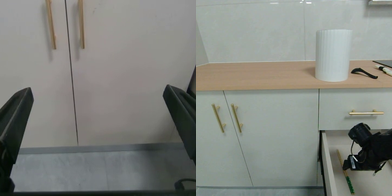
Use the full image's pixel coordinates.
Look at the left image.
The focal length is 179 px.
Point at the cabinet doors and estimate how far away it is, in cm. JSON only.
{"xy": [130, 71], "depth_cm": 57.6}
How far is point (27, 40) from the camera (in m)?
0.51
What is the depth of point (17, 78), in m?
0.58
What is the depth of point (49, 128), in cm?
72.1
